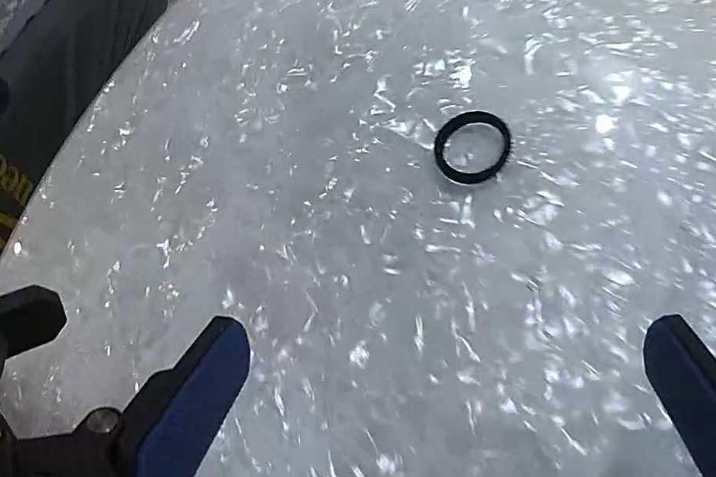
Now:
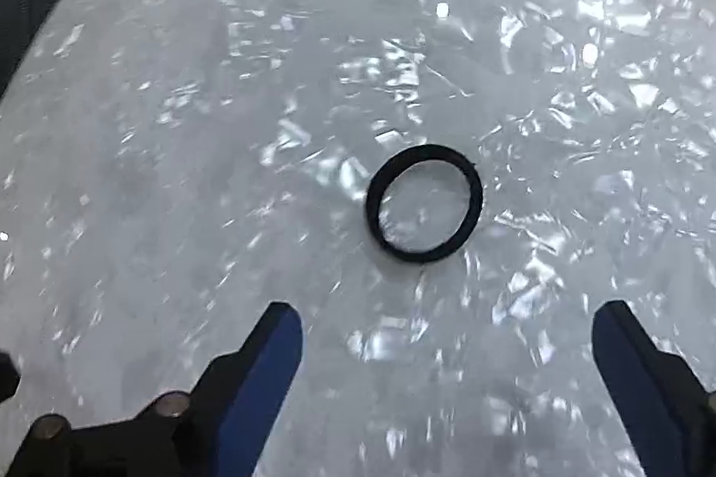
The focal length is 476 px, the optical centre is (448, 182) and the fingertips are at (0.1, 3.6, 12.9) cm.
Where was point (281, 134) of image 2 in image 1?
[374, 103]
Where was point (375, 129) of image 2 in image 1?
[440, 103]
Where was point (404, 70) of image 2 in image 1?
[460, 70]
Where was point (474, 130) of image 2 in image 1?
[506, 108]
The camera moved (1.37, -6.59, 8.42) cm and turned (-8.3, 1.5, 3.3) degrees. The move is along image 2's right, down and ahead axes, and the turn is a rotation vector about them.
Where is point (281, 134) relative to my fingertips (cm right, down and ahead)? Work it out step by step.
Same point in image 1: (374, 103)
Lens distortion: small
Corrected for the turn = (374, 103) rotated by (8.3, -1.5, -3.3) degrees = (352, 34)
Parallax in y = 34 − 134 = -100 px
Pixels from centre = 34 − 182 = -148 px
Depth = (focal length × move down − pixels from centre × move ahead) / parallax = (476 × (-6.59) − (-148) × 8.42) / (-100) = (-3136.84 − (-1246.16)) / (-100) = -1890.68 / (-100) = 18.9 cm
Right of the camera ≈ -7.0 cm
Down from the camera ≈ -2.0 cm
From the fingertips = (right, down, depth) − fingertips = (-7.0, -2.0, 18.9) − (0.1, 3.6, 12.9) = (-7.1, -5.6, 6.0) cm
Between the fingers? no
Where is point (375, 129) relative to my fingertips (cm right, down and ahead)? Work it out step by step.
Same point in image 1: (440, 103)
Lens distortion: small
Corrected for the turn = (440, 103) rotated by (8.3, -1.5, -3.3) degrees = (420, 31)
Parallax in y = 31 − 129 = -98 px
Pixels from centre = 31 − 182 = -151 px
Depth = (focal length × move down − pixels from centre × move ahead) / parallax = (476 × (-6.59) − (-151) × 8.42) / (-98) = (-3136.84 − (-1271.42)) / (-98) = -1865.42 / (-98) = 19.0 cm
Right of the camera = (x − centre x) × depth / focal length = (375 − 448) × 19.0 / 476 = -2.9 cm
Down from the camera = (y − centre y) × depth / focal length = (129 − 182) × 19.0 / 476 = -2.1 cm
From the fingertips = (right, down, depth) − fingertips = (-2.9, -2.1, 19.0) − (0.1, 3.6, 12.9) = (-3.0, -5.7, 6.1) cm
Between the fingers? no
